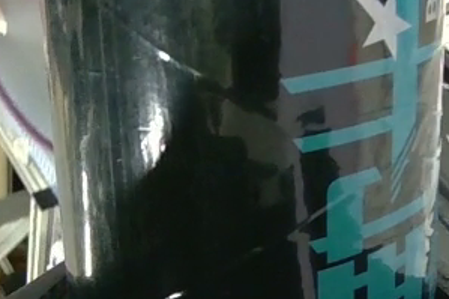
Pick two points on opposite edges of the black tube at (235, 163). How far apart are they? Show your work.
True size ≈ 5.5 cm
Edge pixels: (60, 163), (437, 163)
Size in pixels = 437 - 60 = 377 px
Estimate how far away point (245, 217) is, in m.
0.08
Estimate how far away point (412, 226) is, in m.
0.10
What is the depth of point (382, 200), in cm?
9.0
